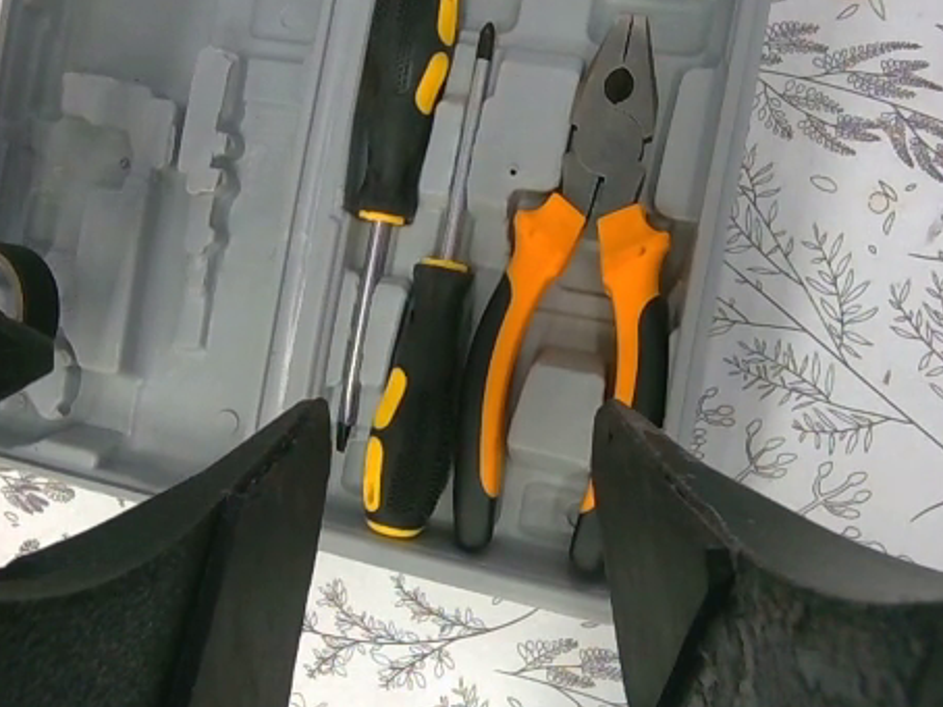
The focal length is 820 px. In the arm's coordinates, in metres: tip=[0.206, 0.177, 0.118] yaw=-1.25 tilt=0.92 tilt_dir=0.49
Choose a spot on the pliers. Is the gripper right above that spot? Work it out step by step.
Pliers: pixel (613, 113)
Going straight down, the gripper lands at: (531, 390)
Offset right in the image ≈ 0.025 m
Offset up in the image ≈ 0.080 m
Image right, in the arm's axes = (cos(yaw), sin(yaw)) = (cos(-1.25), sin(-1.25)) = (0.315, -0.949)
Image up, in the arm's axes = (-sin(yaw), cos(yaw)) = (0.949, 0.315)
Move = offset right × image right + offset up × image up = 0.025 × (0.315, -0.949) + 0.080 × (0.949, 0.315) = (0.084, 0.001) m
Target = tip + move = (0.206, 0.177) + (0.084, 0.001) = (0.290, 0.178) m
Length of the move = √(0.084² + 0.001²) = 0.084 m
Lined up (within 0.02 m)? 0.084 ≥ 0.02, so no
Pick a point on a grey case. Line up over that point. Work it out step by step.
Grey case: pixel (152, 138)
Going straight down, the gripper lands at: (531, 390)
Offset right in the image ≈ -0.128 m
Offset up in the image ≈ 0.082 m
Image right, in the arm's axes = (cos(yaw), sin(yaw)) = (cos(-1.25), sin(-1.25)) = (0.315, -0.949)
Image up, in the arm's axes = (-sin(yaw), cos(yaw)) = (0.949, 0.315)
Move = offset right × image right + offset up × image up = -0.128 × (0.315, -0.949) + 0.082 × (0.949, 0.315) = (0.037, 0.147) m
Target = tip + move = (0.206, 0.177) + (0.037, 0.147) = (0.243, 0.324) m
Length of the move = √(0.037² + 0.147²) = 0.152 m
Lined up before the move (within 0.02 m)? 0.152 ≥ 0.02, so no
